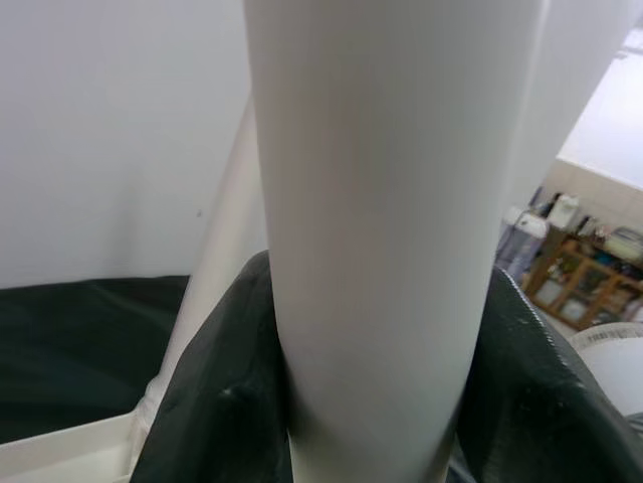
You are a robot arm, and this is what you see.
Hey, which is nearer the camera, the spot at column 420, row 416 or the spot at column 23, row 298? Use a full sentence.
Depth-wise, of the spot at column 420, row 416 and the spot at column 23, row 298, the nearer is the spot at column 420, row 416.
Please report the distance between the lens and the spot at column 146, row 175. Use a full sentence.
The depth of the spot at column 146, row 175 is 46.7 cm.
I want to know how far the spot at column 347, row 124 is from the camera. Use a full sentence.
The distance from the camera to the spot at column 347, row 124 comes out to 5.3 cm.
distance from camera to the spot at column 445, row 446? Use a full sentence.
Relative to the camera, the spot at column 445, row 446 sits at a depth of 6.6 cm.
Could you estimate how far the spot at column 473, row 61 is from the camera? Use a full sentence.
Along the camera's viewing axis, the spot at column 473, row 61 is 5.1 cm out.
